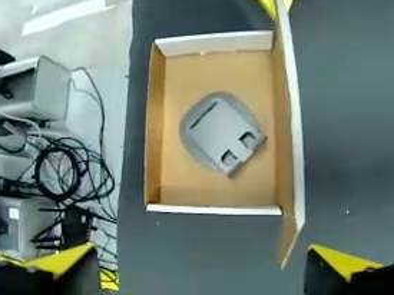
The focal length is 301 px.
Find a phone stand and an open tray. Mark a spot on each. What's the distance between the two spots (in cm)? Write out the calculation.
Phone stand: at (224, 135), depth ≈ 33.2 cm
Open tray: at (151, 126), depth ≈ 34.4 cm
Gap across the image ≈ 8.4 cm
Depth gap = 34.4 − 33.2 = 1.2 cm
Straight-line distance = √(gap across the image² + depth gap²) = √(8.4² + 1.2²) = 8.5 cm
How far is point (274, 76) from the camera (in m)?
0.332
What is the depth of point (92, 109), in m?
1.147
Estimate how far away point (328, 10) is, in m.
0.353
